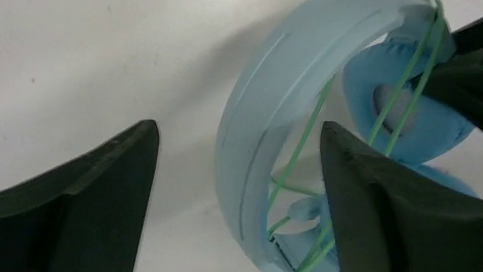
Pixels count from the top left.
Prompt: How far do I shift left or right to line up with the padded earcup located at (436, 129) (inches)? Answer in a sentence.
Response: The lateral move that lines the hand up with the padded earcup located at (436, 129) is 4.8 inches to the right.

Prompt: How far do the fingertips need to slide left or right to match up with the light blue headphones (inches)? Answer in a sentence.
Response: The lateral offset of the light blue headphones from the gripper fingertips is 1.5 inches to the right.

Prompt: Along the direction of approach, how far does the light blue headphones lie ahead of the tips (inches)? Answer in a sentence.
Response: The forward offset of the light blue headphones from the gripper's fingertips along the tool axis is 1.9 inches.

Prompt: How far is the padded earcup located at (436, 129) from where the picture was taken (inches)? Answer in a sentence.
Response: Along the camera's viewing axis, the padded earcup located at (436, 129) is 10.0 inches out.

